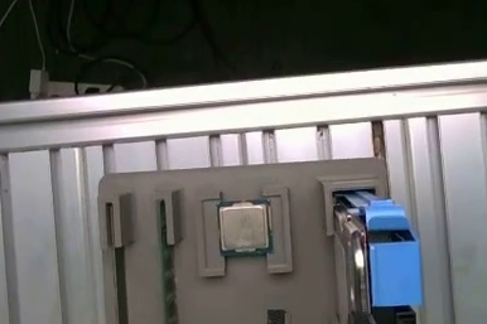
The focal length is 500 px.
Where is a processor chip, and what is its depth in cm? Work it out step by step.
Pixel: (244, 219)
Edges: (243, 202), (246, 254)
Size in pixels = sqrt((246 - 243)**2 + (254 - 202)**2) = 52 px
True size ~ 3.6 cm
Depth = focal length * true size / size in pixels = 500 * 3.6 / 52 = 34.6 cm
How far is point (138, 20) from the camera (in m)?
1.221
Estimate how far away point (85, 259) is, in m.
0.366
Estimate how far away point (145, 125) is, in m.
0.369
